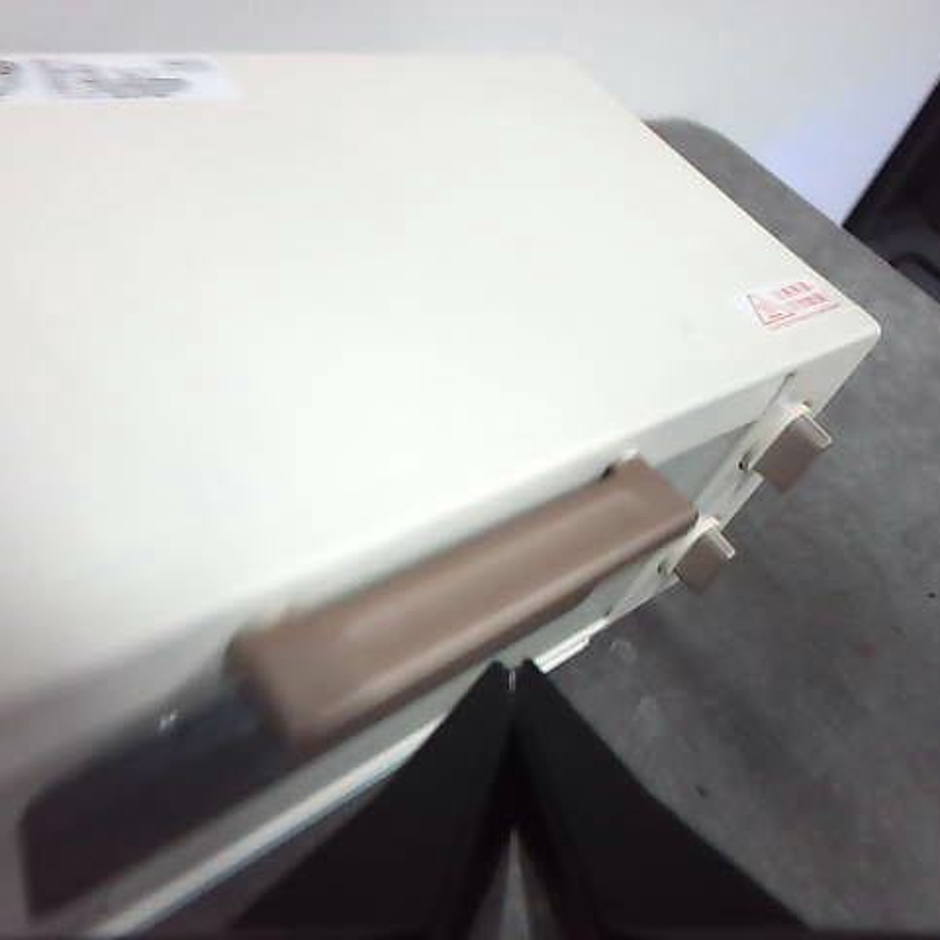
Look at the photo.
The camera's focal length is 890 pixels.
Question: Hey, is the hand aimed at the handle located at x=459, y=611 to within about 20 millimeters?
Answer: No

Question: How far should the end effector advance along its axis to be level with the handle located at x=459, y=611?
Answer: Approx. 7.9 centimeters

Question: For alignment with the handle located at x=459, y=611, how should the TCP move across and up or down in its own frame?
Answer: Left by 1.4 centimeters / down by 3.3 centimeters

